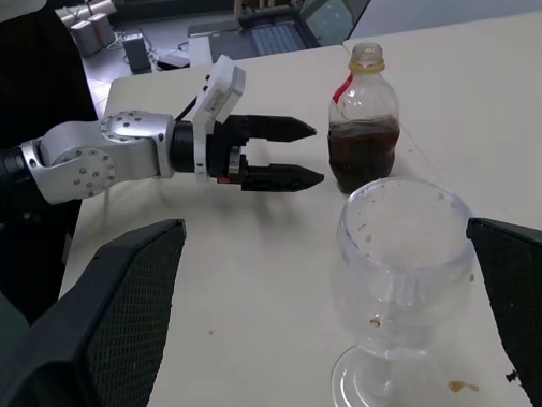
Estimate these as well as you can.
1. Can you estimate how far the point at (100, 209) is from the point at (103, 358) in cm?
about 42.4 centimetres
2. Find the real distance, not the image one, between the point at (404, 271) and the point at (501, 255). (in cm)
about 8.6 centimetres
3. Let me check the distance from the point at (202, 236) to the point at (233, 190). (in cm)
about 6.5 centimetres
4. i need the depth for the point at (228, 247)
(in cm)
about 40.4 centimetres
